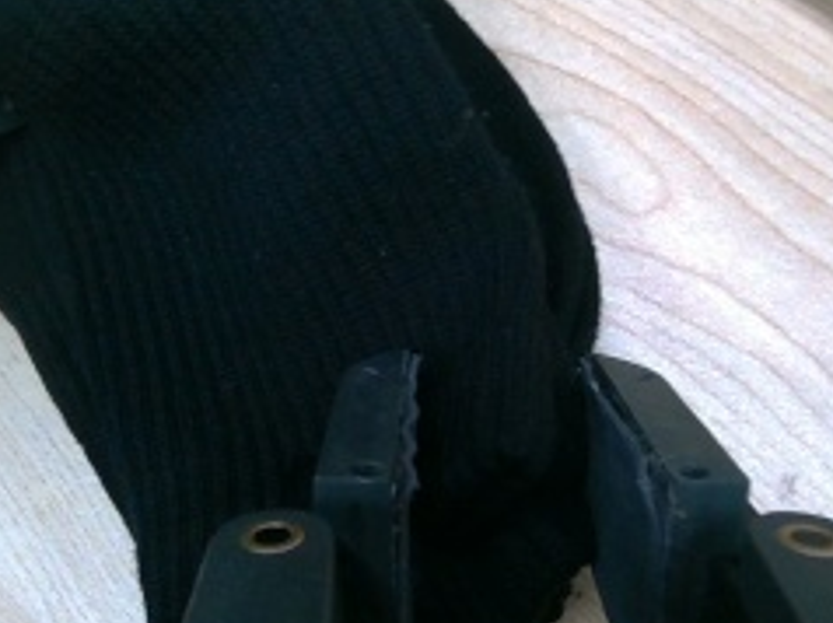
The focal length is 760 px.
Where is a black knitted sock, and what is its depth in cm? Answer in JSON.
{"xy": [267, 204], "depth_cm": 10.8}
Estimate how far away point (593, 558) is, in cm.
9.6
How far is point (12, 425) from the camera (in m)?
0.14
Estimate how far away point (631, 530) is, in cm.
7.6
